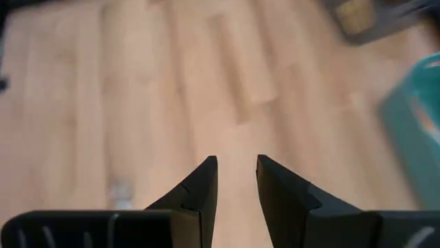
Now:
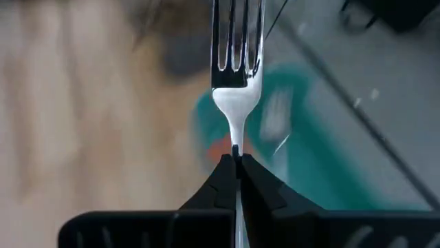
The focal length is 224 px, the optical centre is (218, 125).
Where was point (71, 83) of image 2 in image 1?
[254, 54]
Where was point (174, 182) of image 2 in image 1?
[342, 142]
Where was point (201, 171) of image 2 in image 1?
[364, 137]
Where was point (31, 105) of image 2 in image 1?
[229, 70]
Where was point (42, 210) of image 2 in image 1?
[246, 147]
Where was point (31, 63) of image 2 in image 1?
[224, 37]
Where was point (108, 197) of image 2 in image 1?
[290, 145]
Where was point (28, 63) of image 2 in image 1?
[222, 37]
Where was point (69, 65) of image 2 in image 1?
[251, 38]
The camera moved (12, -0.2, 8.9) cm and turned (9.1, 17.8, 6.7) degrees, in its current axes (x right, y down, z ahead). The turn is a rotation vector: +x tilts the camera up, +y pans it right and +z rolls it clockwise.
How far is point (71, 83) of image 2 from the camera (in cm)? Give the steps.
In image 1: (254, 54)
Lens distortion: small
Without the rotation = (254, 54) rotated by (-9.1, -17.8, -6.7) degrees = (178, 92)
Shift in x = 178 - 71 = 107 px
Pixels from centre = 178 - 218 = -40 px
Depth = (focal length · move right - pixels from centre · move ahead) / shift = (224 · 12 - (-40) · 8.9) / 107 = (2688 - (-356)) / 107 = 3044 / 107 = 28.4 cm
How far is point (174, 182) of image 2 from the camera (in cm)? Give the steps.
In image 1: (342, 142)
Lens distortion: small
Without the rotation = (342, 142) rotated by (-9.1, -17.8, -6.7) degrees = (267, 165)
Shift in x = 267 - 174 = 93 px
Pixels from centre = 267 - 218 = 49 px
Depth = (focal length · move right - pixels from centre · move ahead) / shift = (224 · 12 - 49 · 8.9) / 93 = (2688 - 436.1) / 93 = 2251.9 / 93 = 24.2 cm
